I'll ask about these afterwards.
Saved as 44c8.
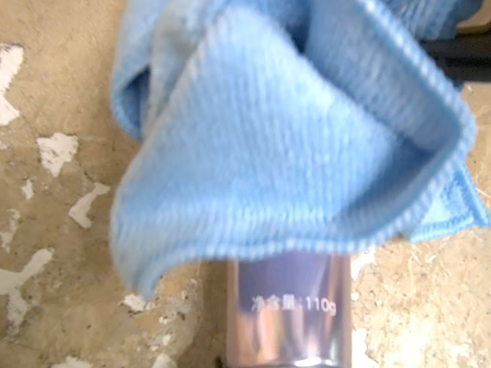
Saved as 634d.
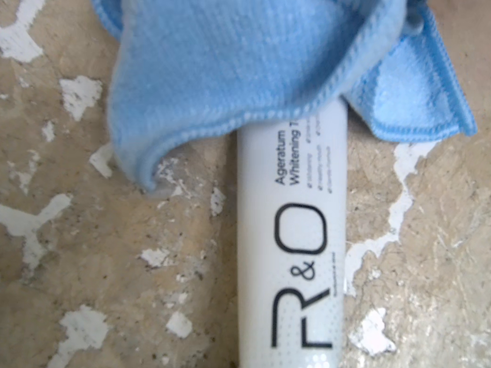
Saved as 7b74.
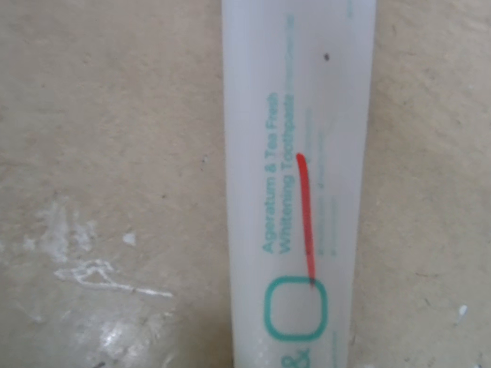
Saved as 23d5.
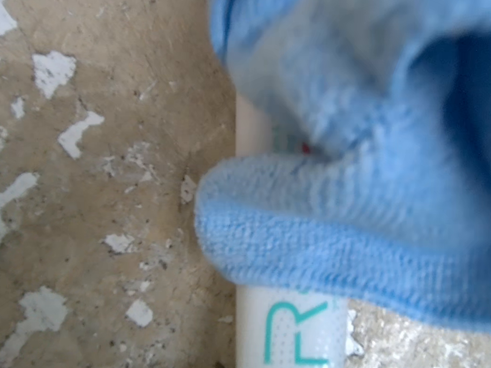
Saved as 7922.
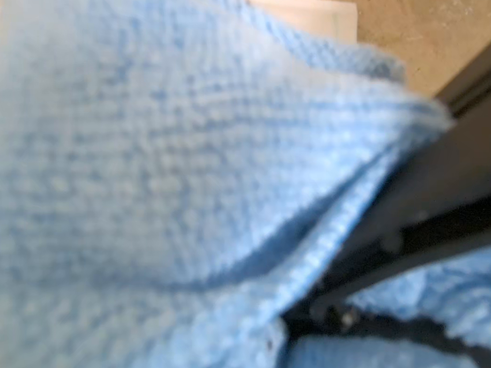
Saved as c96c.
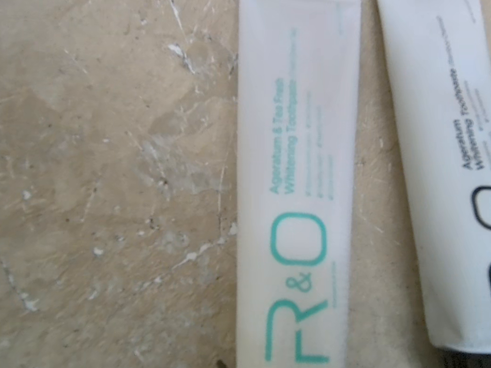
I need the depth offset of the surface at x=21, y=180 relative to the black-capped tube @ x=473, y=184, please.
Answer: 2.5 centimeters
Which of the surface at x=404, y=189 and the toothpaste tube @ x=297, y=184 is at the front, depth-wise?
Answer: The toothpaste tube @ x=297, y=184
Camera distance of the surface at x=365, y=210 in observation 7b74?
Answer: 10.1 centimeters
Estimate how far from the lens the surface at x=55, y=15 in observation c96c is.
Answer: 13.0 centimeters
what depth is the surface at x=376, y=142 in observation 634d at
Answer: 12.3 centimeters
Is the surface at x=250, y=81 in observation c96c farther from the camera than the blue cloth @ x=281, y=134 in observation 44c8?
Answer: Yes
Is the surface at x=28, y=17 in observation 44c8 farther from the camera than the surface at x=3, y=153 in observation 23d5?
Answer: Yes
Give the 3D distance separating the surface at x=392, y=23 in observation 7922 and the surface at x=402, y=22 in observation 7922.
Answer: 0.6 centimeters
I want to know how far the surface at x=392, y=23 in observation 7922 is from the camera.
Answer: 14.7 centimeters
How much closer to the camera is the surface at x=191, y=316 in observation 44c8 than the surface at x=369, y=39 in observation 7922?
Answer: 3.4 centimeters
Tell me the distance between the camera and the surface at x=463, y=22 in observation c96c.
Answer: 12.1 centimeters
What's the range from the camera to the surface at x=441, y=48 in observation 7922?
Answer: 14.7 centimeters
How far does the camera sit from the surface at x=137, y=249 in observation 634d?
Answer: 10.8 centimeters
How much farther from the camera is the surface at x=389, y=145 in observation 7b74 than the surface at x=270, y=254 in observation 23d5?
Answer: 2.8 centimeters
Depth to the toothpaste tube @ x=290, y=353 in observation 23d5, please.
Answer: 6.9 centimeters
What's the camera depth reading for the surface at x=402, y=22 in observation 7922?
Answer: 14.8 centimeters
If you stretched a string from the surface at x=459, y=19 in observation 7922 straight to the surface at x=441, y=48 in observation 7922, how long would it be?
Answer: 2.3 centimeters
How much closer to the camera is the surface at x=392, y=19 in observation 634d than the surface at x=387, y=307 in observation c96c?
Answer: 2.9 centimeters
